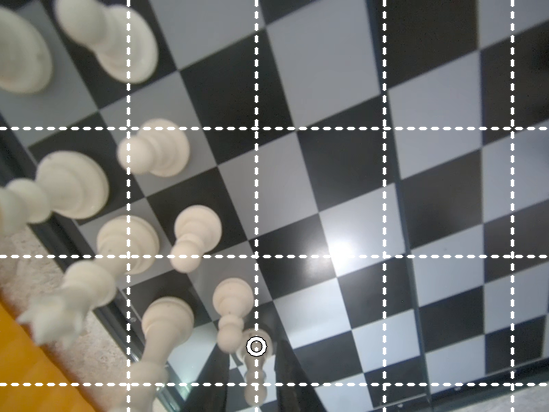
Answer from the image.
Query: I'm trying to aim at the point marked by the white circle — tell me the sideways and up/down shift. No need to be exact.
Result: 3 mm right; 1 mm up
